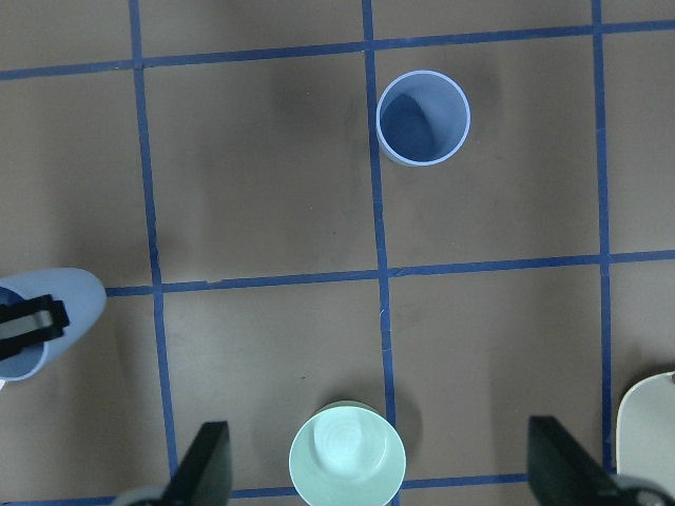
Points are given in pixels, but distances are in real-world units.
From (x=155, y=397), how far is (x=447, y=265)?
1.157 feet

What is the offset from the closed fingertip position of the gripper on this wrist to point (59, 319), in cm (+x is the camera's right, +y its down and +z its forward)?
(-21.6, -0.9, 19.6)

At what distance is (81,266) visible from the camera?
53.2 cm

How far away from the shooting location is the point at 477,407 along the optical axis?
540 millimetres

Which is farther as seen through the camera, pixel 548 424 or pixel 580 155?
pixel 580 155

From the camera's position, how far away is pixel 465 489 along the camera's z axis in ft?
1.797

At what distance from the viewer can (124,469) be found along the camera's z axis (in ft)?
1.807

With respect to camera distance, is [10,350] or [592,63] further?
[592,63]

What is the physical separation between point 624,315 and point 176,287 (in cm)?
48.6

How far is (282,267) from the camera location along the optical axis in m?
0.529

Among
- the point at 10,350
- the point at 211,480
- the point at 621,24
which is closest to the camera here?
the point at 211,480

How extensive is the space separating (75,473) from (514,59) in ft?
2.162

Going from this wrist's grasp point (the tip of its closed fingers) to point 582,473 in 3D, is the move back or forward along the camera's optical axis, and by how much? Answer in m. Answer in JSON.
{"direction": "back", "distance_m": 0.048}

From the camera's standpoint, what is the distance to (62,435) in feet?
1.799

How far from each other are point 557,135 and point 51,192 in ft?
1.775

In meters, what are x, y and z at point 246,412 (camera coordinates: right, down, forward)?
(-0.104, 0.177, 0.544)

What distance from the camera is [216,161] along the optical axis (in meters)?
0.521

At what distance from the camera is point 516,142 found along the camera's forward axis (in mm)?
514

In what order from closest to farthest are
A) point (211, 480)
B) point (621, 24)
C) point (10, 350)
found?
point (211, 480) → point (10, 350) → point (621, 24)

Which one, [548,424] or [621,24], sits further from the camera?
[621,24]

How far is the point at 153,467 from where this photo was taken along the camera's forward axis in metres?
0.550

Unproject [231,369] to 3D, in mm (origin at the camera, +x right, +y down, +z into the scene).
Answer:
(-119, 128, 540)

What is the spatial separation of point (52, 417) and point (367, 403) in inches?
13.90

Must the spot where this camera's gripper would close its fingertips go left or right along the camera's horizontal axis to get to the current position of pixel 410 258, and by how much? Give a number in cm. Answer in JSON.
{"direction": "right", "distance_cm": 6.5}

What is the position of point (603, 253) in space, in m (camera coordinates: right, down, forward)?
(0.282, 0.001, 0.523)

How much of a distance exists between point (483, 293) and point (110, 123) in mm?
437

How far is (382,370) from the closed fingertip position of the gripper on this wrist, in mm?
386
